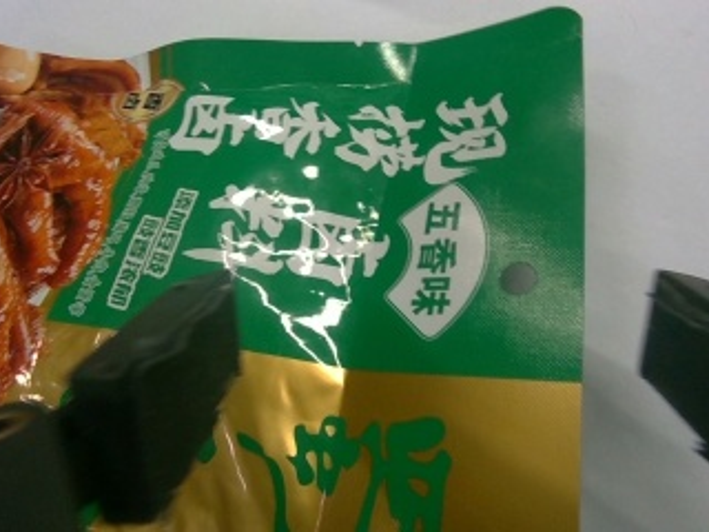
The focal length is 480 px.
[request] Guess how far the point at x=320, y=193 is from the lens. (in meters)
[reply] 0.135 m
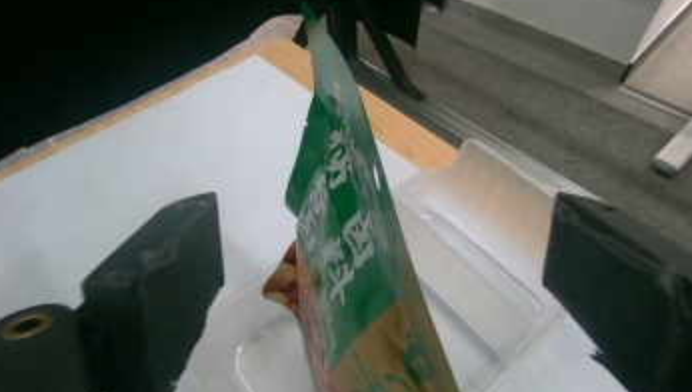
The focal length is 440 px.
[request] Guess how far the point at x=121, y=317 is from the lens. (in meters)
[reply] 0.063 m
